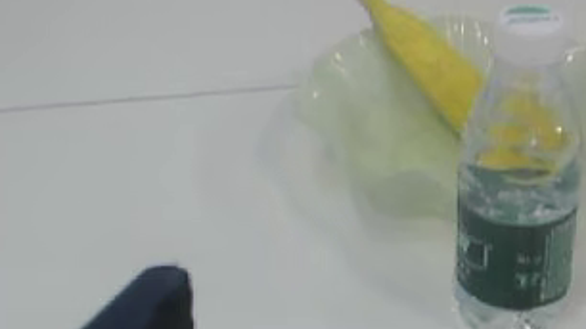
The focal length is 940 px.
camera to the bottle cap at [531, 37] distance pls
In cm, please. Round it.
Depth: 40 cm.
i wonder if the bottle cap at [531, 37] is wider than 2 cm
yes
